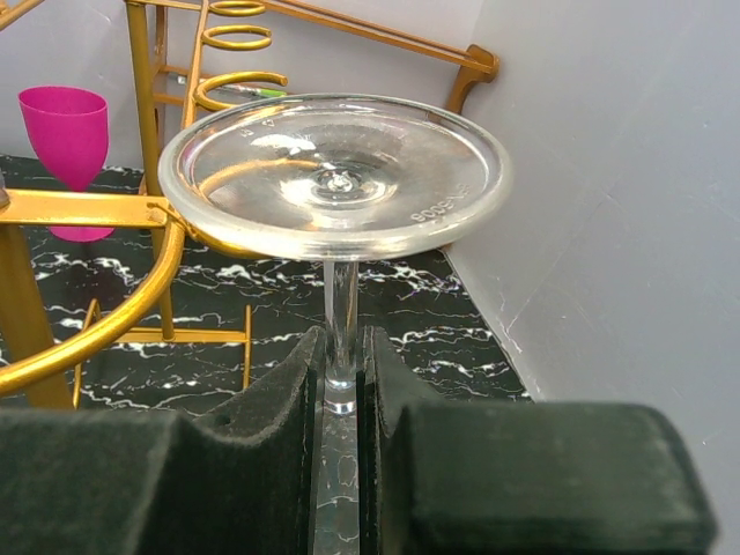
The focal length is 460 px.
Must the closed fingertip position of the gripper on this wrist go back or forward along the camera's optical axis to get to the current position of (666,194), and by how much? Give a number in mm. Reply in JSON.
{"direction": "forward", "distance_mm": 299}

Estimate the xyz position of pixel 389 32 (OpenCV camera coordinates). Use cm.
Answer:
(2.9, -39.4, 71.5)

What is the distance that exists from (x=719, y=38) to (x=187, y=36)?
653 mm

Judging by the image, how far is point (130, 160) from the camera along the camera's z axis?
74.8 centimetres

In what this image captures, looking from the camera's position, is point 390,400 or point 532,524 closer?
point 532,524

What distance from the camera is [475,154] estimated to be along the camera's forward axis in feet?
0.332

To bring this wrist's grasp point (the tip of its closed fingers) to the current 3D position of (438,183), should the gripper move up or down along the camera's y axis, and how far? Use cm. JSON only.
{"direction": "up", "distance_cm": 3.7}

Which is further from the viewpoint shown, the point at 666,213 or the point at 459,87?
the point at 459,87

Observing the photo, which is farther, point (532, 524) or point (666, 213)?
point (666, 213)

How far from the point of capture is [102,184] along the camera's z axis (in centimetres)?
67.6

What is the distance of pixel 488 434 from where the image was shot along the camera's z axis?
3.3cm

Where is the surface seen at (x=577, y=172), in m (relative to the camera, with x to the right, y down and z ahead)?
(0.252, -0.133, 0.552)

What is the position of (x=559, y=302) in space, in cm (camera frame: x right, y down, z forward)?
(23.5, 2.5, 56.6)

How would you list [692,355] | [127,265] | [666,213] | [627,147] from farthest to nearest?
1. [127,265]
2. [627,147]
3. [666,213]
4. [692,355]

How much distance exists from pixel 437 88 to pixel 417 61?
0.201ft

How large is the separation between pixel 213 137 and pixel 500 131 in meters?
0.670

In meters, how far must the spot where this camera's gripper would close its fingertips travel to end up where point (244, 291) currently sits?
0.453

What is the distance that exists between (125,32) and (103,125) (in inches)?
9.32

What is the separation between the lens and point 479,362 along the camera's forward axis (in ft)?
1.932

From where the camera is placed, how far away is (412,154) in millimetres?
105

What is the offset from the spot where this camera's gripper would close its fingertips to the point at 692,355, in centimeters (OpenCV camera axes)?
(30.5, 5.1, 26.7)

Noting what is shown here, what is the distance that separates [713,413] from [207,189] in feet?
1.552

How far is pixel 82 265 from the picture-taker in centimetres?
53.9

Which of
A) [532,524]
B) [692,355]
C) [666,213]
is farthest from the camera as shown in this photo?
[666,213]

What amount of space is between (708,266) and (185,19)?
2.365 feet

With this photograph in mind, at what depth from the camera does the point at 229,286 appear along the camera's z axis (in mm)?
577

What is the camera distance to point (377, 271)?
688 mm
